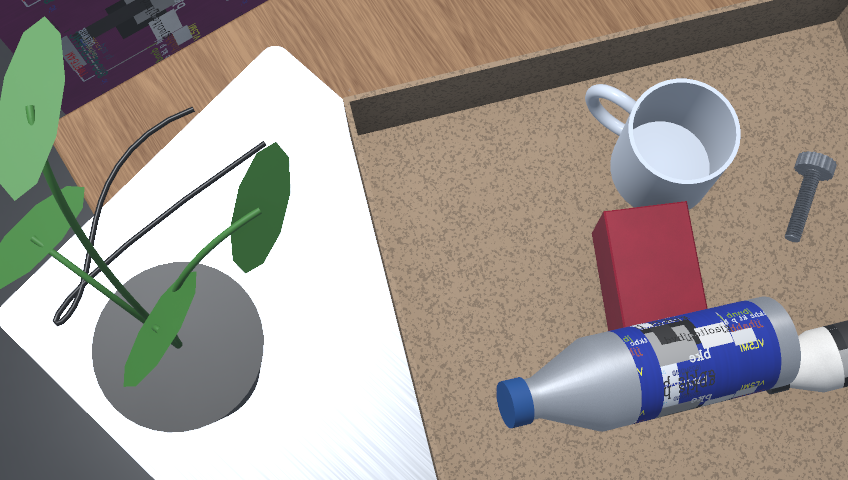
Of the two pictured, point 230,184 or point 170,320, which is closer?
point 170,320

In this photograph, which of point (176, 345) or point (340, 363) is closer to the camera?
point (176, 345)

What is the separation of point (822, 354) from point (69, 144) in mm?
581

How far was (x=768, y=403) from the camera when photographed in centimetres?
82.6

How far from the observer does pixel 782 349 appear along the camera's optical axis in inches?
28.92

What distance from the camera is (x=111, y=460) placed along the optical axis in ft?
4.87

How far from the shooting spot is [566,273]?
2.794 feet

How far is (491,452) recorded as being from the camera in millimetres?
818

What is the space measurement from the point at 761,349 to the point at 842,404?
5.46 inches

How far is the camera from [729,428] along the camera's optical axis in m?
0.82

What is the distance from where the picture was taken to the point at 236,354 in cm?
73.8

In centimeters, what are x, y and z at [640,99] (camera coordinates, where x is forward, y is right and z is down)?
(79.9, 15.2, -9.9)

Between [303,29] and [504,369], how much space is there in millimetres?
314

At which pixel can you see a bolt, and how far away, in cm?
(812, 175), 85.1 cm

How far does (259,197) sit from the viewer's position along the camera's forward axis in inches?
23.69

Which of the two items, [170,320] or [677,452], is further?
[677,452]

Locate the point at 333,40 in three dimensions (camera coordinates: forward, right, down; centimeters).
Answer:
(90.6, -7.2, -15.9)

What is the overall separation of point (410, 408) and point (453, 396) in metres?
0.03
